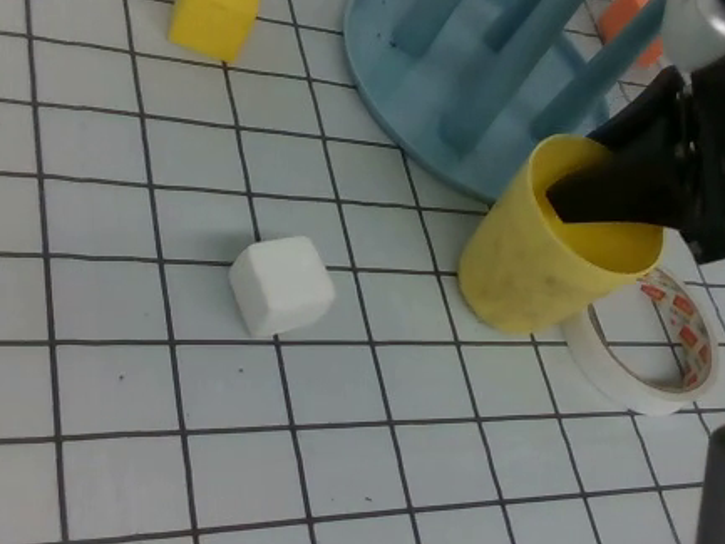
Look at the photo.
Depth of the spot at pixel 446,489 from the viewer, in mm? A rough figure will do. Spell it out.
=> Four hundred ninety-three millimetres
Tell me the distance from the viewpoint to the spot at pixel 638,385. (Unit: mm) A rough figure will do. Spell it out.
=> Five hundred sixty-five millimetres
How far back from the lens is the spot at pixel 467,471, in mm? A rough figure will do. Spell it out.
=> Five hundred six millimetres
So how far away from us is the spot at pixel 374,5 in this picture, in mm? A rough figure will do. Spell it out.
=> Six hundred sixty-nine millimetres
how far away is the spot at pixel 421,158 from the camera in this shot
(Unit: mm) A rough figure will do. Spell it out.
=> Six hundred seven millimetres
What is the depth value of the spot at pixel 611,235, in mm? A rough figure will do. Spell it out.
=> Five hundred thirty-seven millimetres
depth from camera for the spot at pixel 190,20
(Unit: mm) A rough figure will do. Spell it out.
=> Five hundred sixty-five millimetres
